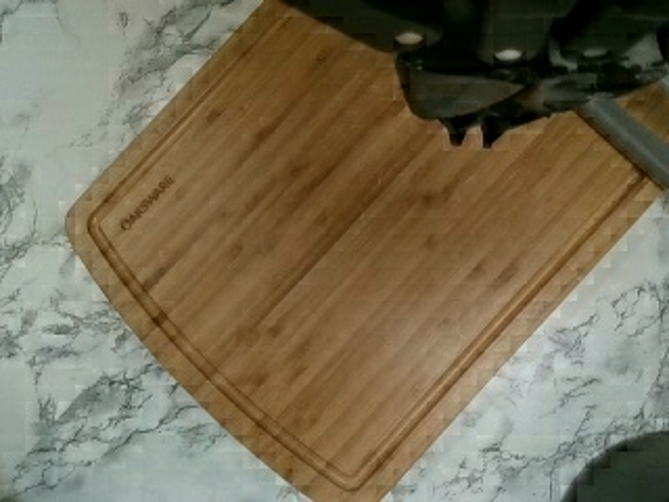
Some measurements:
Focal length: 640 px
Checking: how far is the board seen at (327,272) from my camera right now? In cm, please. About 43.9 centimetres from the camera.
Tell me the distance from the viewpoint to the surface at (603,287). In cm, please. I'd estimate 42.6 centimetres.
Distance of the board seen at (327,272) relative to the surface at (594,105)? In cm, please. I get 20.5 centimetres.
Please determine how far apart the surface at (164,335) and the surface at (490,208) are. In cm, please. About 24.2 centimetres.
